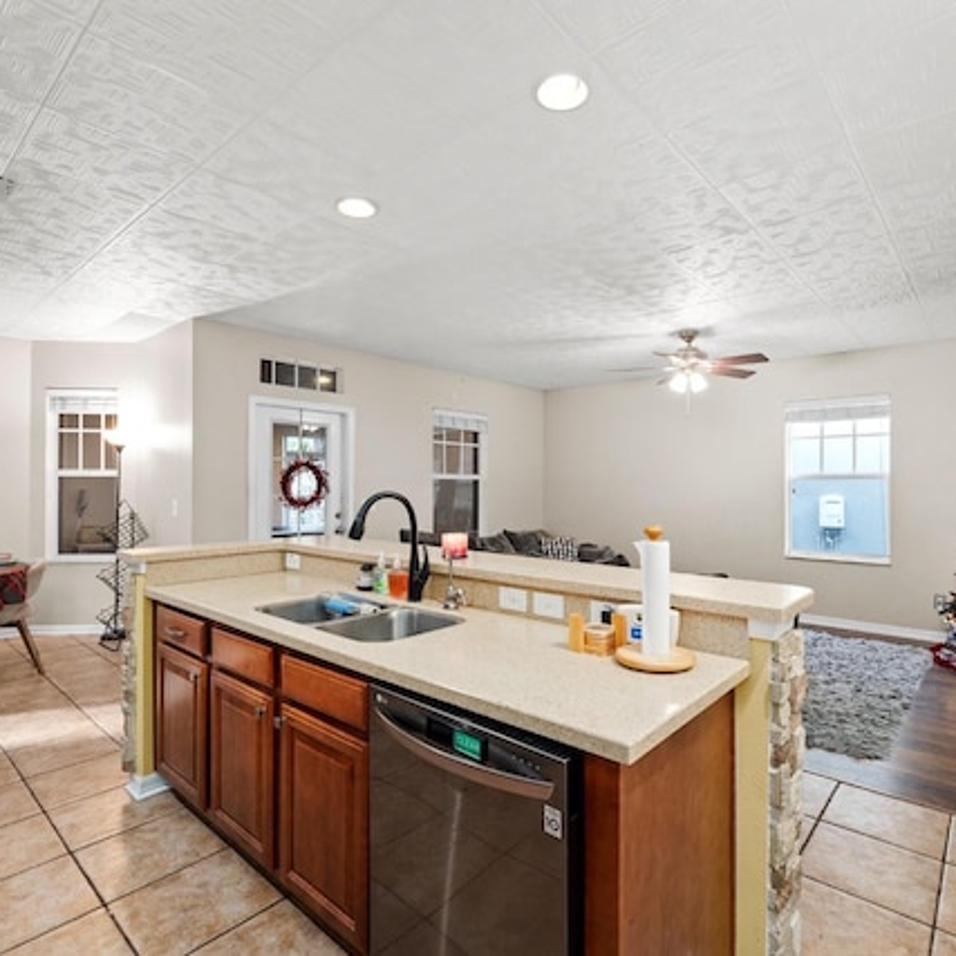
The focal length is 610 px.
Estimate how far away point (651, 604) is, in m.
1.624
